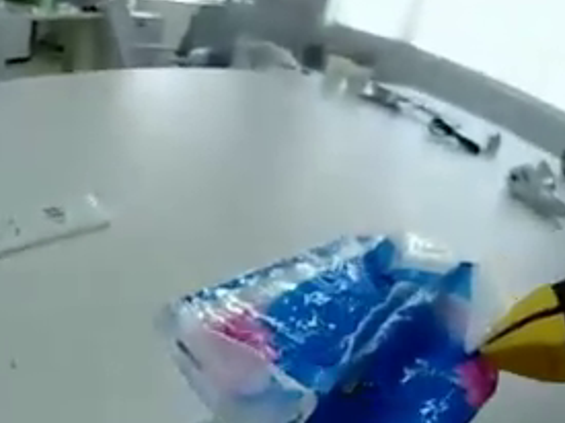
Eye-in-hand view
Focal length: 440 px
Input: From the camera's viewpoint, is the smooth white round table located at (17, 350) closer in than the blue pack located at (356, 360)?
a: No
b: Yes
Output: a
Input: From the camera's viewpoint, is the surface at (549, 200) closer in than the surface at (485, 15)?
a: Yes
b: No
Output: a
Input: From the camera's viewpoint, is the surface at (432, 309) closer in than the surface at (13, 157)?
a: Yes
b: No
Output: a
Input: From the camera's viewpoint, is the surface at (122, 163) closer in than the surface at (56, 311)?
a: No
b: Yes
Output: a
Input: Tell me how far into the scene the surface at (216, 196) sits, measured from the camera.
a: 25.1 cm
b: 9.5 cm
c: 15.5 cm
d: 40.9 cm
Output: d
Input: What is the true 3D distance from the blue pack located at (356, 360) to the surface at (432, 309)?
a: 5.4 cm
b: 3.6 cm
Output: a
